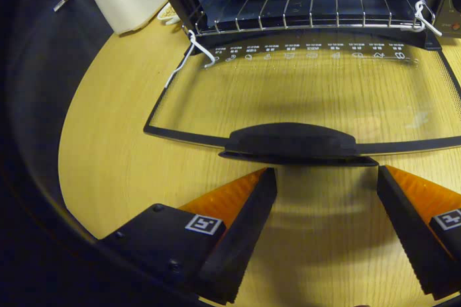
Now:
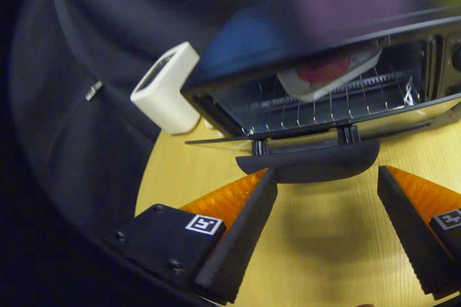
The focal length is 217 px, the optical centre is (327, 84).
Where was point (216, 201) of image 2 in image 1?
on the gripper
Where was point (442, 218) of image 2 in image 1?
on the gripper
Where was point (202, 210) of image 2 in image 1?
on the gripper
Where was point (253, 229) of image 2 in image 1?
on the gripper
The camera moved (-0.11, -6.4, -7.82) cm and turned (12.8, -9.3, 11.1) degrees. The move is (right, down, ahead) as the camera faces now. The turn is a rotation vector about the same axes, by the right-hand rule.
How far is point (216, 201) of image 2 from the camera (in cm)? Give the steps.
Match in image 1: it moves with the camera, so can't triangulate
Depth ~ 9.2 cm
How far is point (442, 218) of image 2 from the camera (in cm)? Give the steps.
Match in image 1: it moves with the camera, so can't triangulate
Depth ~ 6.4 cm
